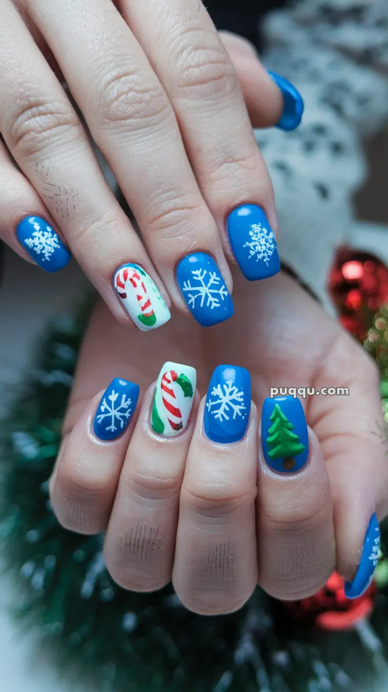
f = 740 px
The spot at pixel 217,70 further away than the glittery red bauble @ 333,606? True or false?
false
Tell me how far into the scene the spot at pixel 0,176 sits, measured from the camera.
Somewhere near 18.4 centimetres.
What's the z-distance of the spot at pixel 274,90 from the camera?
It's roughly 21.2 centimetres from the lens.
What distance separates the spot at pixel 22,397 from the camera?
It's about 24.5 centimetres away.
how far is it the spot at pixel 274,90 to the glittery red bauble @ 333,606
15.1 centimetres
